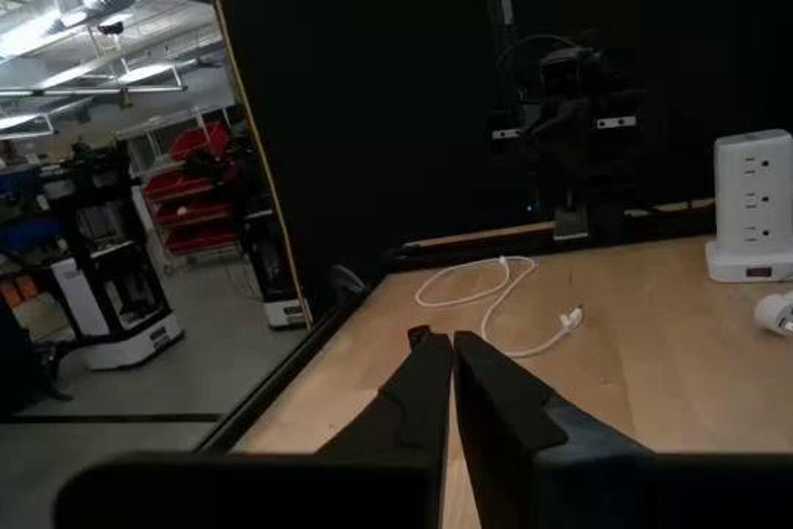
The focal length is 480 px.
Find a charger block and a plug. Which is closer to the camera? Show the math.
Charger block: at (757, 254), depth ~ 49.2 cm
Plug: at (783, 316), depth ~ 39.6 cm
Comparison: 39.6 < 49.2
Answer: plug
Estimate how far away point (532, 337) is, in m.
0.502
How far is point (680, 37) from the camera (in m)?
0.929
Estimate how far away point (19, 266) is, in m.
2.772
